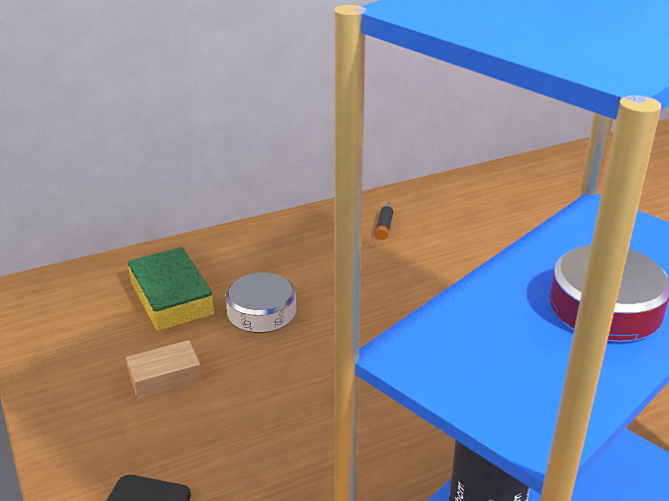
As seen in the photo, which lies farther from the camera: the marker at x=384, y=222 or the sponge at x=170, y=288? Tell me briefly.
The marker lies farther out.
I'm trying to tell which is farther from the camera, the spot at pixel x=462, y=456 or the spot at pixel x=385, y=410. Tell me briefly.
Probably the spot at pixel x=385, y=410.
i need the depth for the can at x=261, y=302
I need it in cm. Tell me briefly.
Looks like 103.7 cm.
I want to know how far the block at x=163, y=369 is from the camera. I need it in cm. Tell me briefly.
About 95.5 cm.
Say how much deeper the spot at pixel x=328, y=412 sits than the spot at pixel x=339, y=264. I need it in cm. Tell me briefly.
It's 37.5 cm deeper.
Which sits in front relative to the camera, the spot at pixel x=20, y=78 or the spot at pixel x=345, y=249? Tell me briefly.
The spot at pixel x=345, y=249 is the nearer one.
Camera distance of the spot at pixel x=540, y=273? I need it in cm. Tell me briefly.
Looks like 69.7 cm.
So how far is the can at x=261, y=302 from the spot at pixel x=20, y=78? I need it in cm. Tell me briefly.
roughly 38.6 cm
